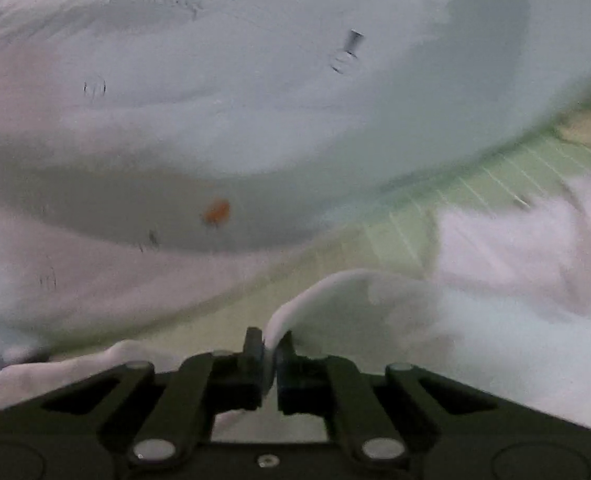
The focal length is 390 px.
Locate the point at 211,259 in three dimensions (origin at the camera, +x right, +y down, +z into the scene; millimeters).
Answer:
(-134, 32, 615)

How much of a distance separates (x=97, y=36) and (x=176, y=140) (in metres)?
0.176

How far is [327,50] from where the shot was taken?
16.57 inches

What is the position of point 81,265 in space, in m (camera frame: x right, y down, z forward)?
(-0.368, 0.044, 0.603)

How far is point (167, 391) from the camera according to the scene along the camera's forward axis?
7.5 centimetres

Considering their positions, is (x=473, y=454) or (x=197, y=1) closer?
(x=473, y=454)

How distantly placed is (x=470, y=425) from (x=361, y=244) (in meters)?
0.514

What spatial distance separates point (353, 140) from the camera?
496 mm

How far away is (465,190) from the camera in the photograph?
54.9 cm

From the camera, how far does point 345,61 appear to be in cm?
43.0

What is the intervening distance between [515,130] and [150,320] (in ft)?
2.205

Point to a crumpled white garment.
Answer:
[578, 255]

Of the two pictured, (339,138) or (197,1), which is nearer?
(197,1)

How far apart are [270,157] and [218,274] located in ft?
0.723

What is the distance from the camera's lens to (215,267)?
0.620 meters

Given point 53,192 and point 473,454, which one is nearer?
point 473,454

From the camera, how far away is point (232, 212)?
1.824 ft

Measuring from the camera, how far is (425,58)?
43.6cm
